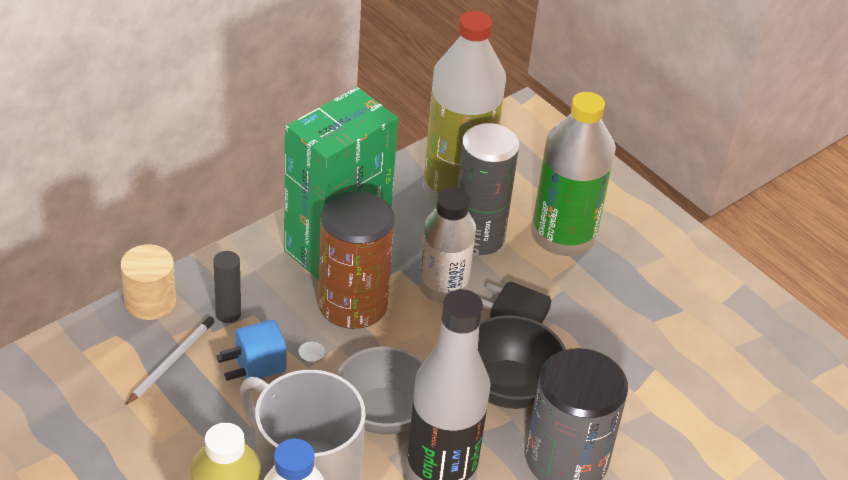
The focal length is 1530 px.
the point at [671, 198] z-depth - 2.86 meters.
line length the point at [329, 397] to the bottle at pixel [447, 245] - 0.20 meters.
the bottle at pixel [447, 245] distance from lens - 1.41 meters.
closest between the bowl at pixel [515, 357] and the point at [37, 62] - The bowl at pixel [515, 357].
